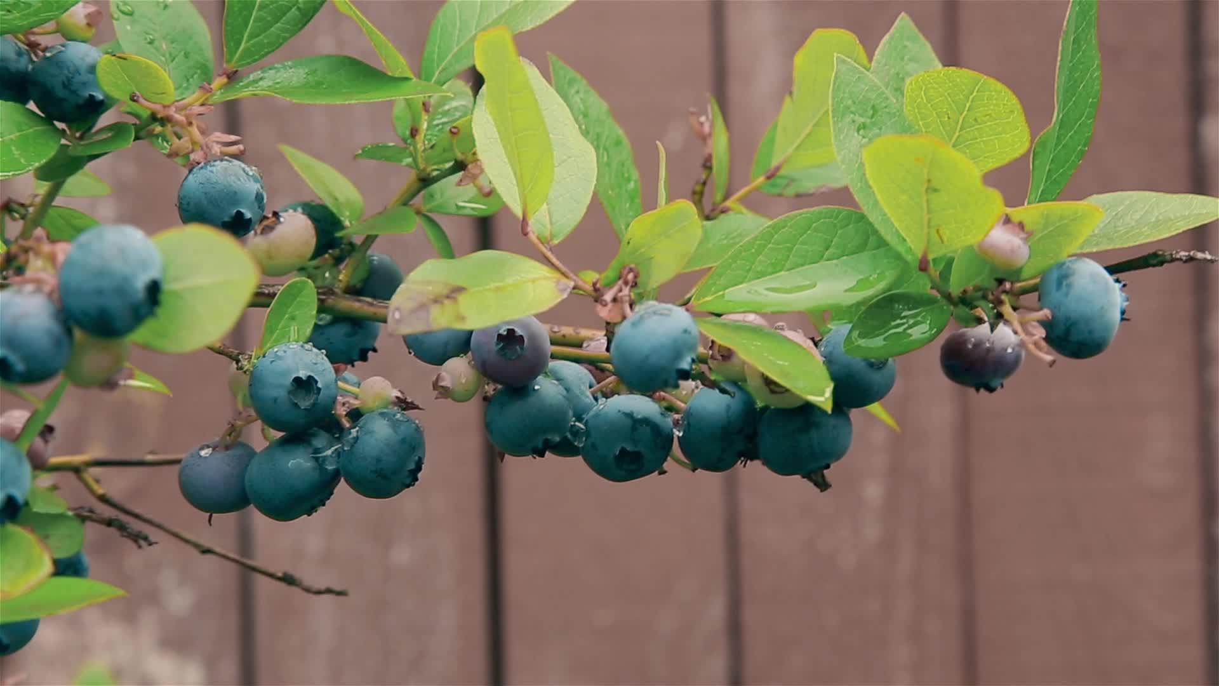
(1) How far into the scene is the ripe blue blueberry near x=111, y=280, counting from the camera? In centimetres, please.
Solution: Estimated at 20.8 centimetres.
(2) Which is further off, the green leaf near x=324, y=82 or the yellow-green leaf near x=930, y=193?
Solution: The green leaf.
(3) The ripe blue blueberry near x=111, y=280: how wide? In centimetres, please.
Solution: Just about 1.4 centimetres.
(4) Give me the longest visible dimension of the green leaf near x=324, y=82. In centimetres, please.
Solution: Probably 3.6 centimetres.
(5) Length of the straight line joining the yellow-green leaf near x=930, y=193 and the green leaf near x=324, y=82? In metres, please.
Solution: Around 0.101 metres, point to point.
